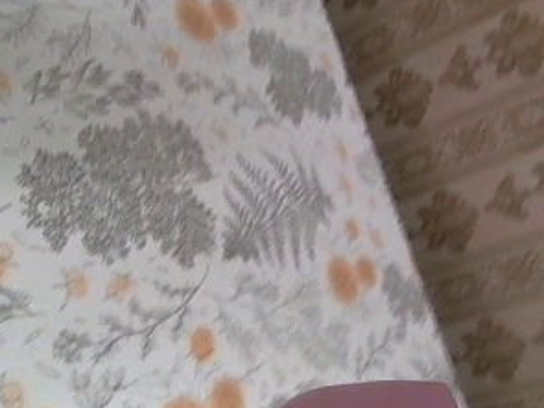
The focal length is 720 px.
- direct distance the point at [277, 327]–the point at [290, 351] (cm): 2
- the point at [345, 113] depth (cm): 70
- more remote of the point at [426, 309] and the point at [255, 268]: point at [426, 309]
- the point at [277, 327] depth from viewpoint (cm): 51
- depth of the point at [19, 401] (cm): 35
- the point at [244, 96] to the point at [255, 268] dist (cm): 14
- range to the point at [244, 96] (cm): 58
